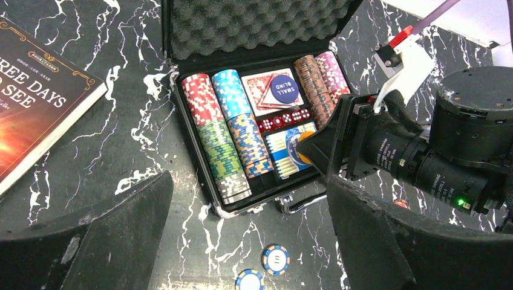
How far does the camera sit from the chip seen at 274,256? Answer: 36.6 centimeters.
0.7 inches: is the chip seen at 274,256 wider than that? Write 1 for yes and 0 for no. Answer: 1
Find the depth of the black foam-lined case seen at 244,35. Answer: Roughly 36.4 centimeters from the viewpoint.
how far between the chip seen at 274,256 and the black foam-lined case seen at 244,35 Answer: About 31.1 centimeters apart.
